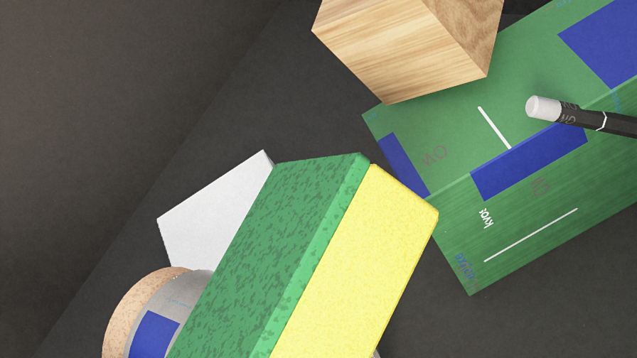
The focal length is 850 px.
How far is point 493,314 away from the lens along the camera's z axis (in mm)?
381

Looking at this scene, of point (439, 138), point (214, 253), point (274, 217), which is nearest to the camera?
point (274, 217)

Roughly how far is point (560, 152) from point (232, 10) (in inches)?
11.52

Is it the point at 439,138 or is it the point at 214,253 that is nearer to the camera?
the point at 439,138

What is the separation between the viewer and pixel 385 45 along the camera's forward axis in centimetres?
34.8

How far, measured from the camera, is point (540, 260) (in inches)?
15.23

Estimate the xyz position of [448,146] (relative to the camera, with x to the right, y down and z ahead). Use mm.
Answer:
(54, -13, 351)

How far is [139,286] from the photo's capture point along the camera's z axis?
0.386 metres

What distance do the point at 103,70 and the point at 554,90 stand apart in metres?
0.273

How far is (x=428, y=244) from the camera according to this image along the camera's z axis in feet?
1.377

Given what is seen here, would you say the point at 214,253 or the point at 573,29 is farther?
the point at 214,253

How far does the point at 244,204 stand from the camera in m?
0.464

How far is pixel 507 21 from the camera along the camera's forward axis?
1.613ft

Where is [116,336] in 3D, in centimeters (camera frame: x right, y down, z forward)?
(-9.0, 7.0, 37.5)

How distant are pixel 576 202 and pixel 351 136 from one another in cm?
15.7

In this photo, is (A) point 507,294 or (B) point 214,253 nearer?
(A) point 507,294

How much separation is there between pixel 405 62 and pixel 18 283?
265mm

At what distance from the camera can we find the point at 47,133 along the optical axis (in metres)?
0.478

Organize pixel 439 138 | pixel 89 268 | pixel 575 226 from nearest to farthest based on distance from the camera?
pixel 439 138
pixel 575 226
pixel 89 268

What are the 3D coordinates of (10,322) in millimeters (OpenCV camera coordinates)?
(-175, 81, 480)

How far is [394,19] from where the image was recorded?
334 millimetres

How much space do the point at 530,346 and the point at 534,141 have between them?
3.58 inches

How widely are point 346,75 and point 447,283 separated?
0.174 metres
